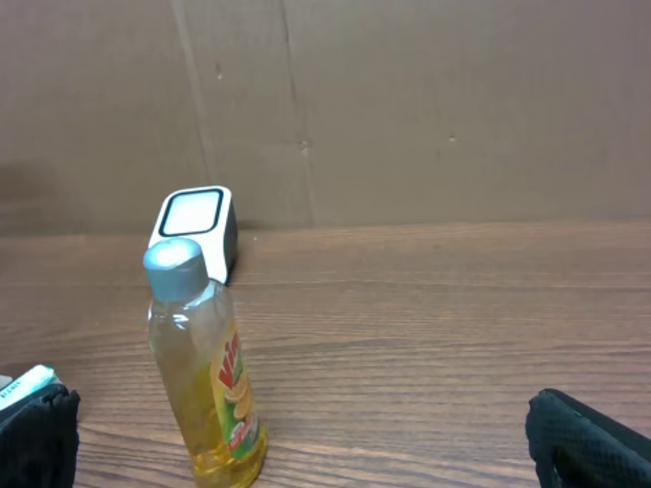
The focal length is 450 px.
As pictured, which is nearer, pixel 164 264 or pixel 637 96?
pixel 164 264

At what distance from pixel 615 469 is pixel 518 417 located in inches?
10.67

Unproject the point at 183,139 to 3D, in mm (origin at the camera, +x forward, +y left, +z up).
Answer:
(640, 204, 150)

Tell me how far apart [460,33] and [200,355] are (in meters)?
0.465

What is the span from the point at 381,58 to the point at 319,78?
0.079 metres

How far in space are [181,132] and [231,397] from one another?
478mm

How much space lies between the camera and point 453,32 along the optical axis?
51.8 centimetres

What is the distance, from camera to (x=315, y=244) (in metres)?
0.600

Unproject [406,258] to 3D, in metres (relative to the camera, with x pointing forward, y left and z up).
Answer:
(0.539, -0.095, -0.018)

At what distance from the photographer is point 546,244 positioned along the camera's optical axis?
528 mm

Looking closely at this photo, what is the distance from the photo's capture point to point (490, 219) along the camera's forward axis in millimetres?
602

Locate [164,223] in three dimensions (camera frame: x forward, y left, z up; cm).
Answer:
(53.1, 19.2, 2.4)

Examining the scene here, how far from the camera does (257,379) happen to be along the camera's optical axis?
0.377 metres

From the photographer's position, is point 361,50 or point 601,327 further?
point 361,50

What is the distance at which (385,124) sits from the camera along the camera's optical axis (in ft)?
1.892

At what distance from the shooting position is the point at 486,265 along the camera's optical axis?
0.501 meters

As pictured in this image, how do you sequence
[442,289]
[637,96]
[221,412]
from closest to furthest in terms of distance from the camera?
1. [221,412]
2. [442,289]
3. [637,96]

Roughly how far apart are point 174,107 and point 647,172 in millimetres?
609

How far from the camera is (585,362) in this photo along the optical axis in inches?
13.85

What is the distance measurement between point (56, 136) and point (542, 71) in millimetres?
686

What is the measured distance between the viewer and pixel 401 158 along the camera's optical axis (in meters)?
0.591

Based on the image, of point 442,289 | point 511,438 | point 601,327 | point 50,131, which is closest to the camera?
point 511,438

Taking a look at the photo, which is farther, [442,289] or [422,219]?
[422,219]
